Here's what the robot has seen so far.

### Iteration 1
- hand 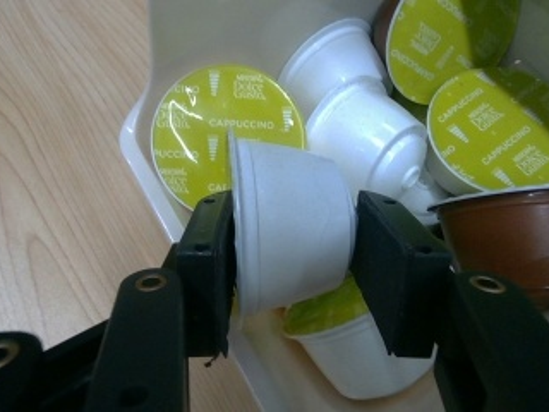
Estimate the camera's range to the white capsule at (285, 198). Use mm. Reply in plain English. 89 millimeters from the camera.
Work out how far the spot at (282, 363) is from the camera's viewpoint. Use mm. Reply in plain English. Its depth is about 156 millimeters.
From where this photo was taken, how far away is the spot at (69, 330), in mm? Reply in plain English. Close to 148 millimeters.

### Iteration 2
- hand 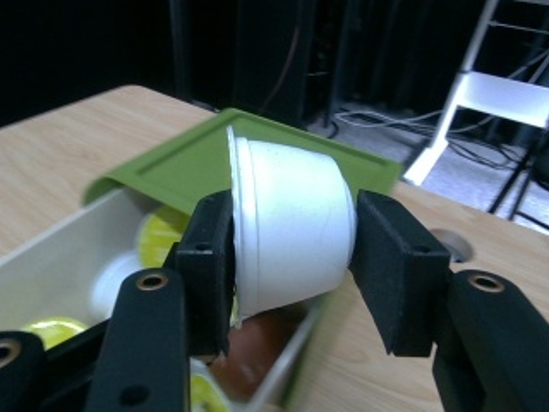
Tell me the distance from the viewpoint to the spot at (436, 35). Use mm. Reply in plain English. About 1876 millimeters.
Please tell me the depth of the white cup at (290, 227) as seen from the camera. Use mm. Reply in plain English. Roughly 86 millimeters.
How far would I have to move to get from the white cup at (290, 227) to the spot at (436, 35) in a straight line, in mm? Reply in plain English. I'd say 2137 millimeters.
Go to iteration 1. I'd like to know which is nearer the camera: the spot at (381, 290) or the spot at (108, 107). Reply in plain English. Pretty sure it's the spot at (381, 290).
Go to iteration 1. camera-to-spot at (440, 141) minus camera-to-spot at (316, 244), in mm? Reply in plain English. The gap is 50 millimeters.

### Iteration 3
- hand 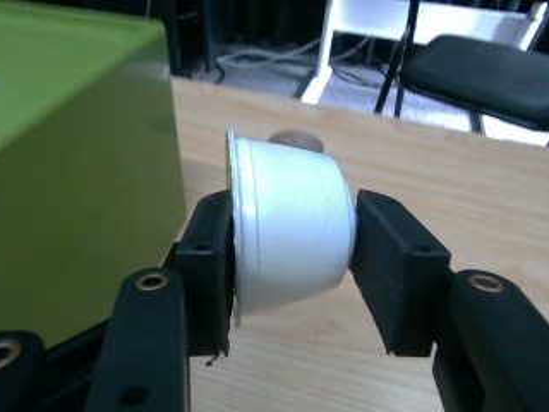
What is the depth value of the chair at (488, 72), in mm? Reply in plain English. 941 millimeters.
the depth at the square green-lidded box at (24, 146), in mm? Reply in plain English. The depth is 106 millimeters.
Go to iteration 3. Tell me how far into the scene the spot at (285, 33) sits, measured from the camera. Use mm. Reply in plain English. Somewhere near 2065 millimeters.
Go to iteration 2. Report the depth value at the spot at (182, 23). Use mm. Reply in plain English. That's 1434 millimeters.
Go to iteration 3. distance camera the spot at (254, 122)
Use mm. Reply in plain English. Approximately 363 millimeters.
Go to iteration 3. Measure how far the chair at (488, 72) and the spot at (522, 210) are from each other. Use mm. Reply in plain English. It's about 802 millimeters.
